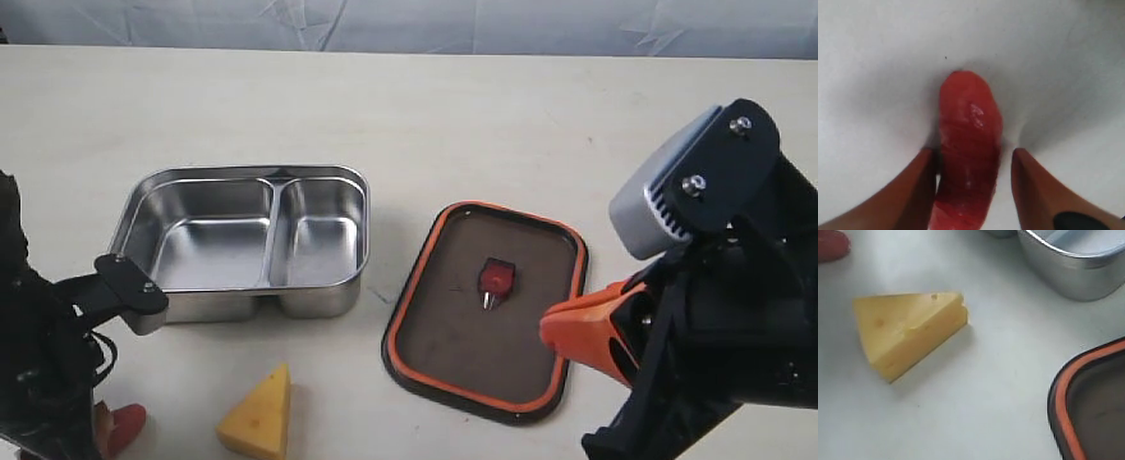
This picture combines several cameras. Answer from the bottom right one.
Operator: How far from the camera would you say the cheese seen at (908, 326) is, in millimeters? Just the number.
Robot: 333
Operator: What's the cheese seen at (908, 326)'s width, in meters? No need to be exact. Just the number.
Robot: 0.06
